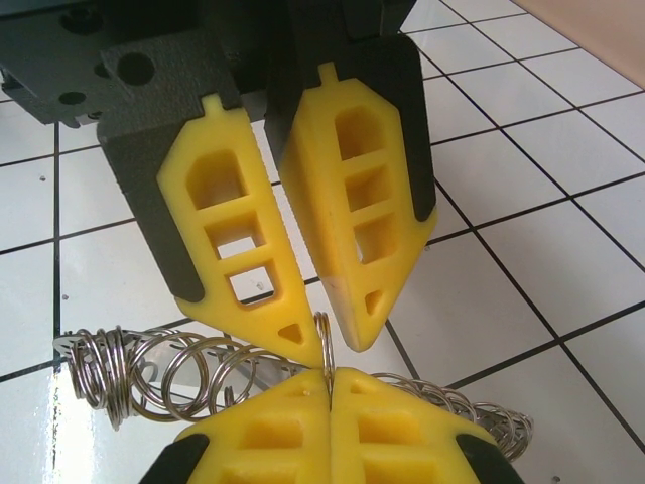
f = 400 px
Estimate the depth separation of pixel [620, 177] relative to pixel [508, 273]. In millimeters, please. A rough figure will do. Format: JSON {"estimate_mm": 65}
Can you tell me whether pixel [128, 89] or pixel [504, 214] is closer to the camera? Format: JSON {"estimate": "pixel [128, 89]"}
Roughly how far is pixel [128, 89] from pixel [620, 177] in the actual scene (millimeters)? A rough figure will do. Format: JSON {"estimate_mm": 416}
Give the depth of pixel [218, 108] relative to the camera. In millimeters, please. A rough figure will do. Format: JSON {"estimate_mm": 75}
